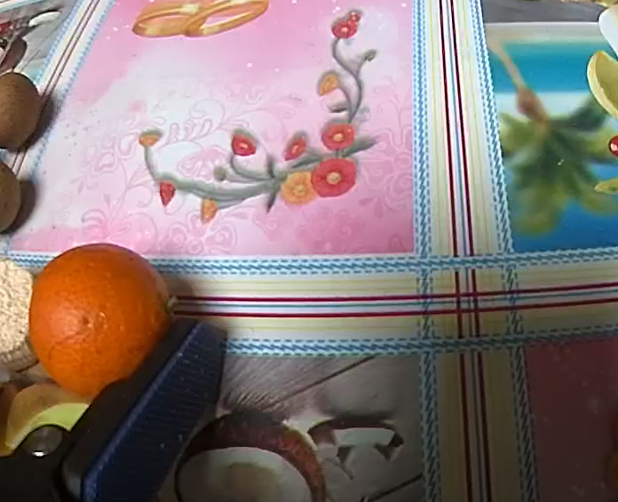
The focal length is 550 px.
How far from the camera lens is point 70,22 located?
202 mm

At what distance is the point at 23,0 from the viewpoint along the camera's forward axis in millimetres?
225

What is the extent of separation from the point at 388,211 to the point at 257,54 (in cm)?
7.4

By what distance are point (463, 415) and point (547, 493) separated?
0.024m

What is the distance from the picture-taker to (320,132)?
0.147 m

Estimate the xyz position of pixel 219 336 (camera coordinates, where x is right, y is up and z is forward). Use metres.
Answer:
(-0.020, -0.019, 0.121)

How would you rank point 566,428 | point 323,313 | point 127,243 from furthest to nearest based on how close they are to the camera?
point 127,243
point 323,313
point 566,428

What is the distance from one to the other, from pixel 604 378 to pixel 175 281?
0.102 metres

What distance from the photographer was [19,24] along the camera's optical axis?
0.700 ft

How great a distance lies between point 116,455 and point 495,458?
7.0 cm

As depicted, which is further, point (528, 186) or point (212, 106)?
point (212, 106)

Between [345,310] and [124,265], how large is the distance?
0.049 meters

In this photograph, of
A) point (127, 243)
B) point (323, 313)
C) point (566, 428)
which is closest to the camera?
point (566, 428)

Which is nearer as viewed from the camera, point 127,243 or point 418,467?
point 418,467

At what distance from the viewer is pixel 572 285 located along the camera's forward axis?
112 millimetres

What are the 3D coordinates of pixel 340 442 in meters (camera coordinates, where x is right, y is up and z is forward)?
(0.005, -0.040, 0.109)

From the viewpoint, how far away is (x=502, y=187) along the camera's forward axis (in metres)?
0.128

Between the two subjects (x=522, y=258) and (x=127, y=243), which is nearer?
(x=522, y=258)

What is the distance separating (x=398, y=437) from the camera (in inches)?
4.20

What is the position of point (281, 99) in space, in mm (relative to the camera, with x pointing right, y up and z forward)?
(-9, 44, 156)

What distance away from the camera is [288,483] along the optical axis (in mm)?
107

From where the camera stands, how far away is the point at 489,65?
0.147 m

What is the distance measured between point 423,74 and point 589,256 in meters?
0.072
